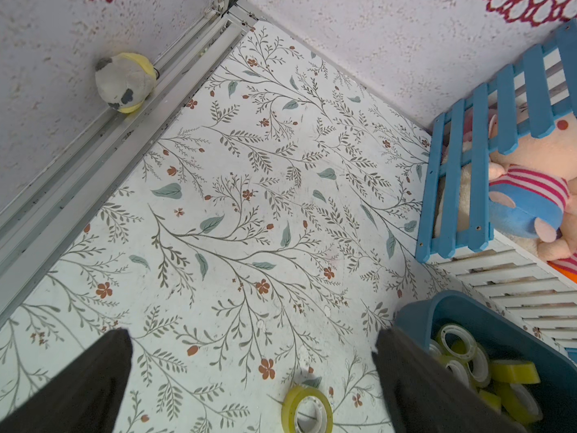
Query: The loose roll @ (308,409): how do the jaws need to move on all three axes to get there, in m? Tell me briefly.
Result: 0.049 m right, 0.224 m down and 0.090 m forward.
